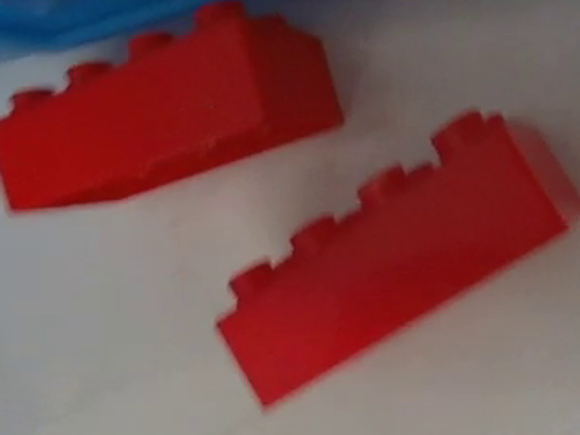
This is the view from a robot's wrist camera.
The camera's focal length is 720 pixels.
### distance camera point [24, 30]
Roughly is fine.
Around 142 mm.

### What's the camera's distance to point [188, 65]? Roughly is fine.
Roughly 131 mm from the viewpoint.

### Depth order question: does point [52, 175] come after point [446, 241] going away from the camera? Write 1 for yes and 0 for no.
1

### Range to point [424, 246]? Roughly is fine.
Point [424, 246] sits about 113 mm away.

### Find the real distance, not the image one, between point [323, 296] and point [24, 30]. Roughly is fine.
roughly 75 mm

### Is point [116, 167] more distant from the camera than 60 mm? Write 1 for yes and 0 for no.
1

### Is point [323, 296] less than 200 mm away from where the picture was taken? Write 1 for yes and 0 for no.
1

